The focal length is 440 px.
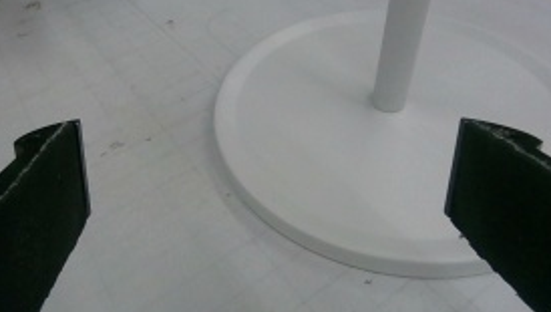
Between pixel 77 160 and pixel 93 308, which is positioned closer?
pixel 77 160

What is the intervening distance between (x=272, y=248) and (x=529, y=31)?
251 millimetres

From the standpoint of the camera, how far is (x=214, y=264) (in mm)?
208

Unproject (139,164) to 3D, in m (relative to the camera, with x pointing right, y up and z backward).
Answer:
(-0.080, -0.005, -0.252)

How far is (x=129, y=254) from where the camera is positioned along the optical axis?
211mm

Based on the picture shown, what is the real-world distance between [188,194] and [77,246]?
6.2 cm

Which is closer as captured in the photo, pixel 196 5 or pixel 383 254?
pixel 383 254

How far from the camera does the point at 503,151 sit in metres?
0.09

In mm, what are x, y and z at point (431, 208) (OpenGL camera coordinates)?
(70, -23, -213)

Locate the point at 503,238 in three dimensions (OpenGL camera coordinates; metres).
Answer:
(0.043, -0.015, -0.090)

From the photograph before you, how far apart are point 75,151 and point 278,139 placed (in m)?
0.16

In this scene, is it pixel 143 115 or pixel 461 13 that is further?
pixel 461 13

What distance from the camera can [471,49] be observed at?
0.974 feet

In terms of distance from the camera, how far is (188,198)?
234 mm

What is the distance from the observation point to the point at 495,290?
0.20 metres

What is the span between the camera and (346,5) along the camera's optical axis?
36.4 centimetres

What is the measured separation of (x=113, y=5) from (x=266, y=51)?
0.590 ft

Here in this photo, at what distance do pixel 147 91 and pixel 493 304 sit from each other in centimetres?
23.1

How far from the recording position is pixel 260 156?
23.9cm

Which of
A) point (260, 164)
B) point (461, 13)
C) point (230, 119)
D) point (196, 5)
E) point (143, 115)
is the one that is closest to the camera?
point (260, 164)

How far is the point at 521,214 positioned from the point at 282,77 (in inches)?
8.38

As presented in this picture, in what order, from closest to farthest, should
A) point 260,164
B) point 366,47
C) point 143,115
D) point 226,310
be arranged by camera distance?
1. point 226,310
2. point 260,164
3. point 143,115
4. point 366,47

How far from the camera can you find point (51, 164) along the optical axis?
78 mm
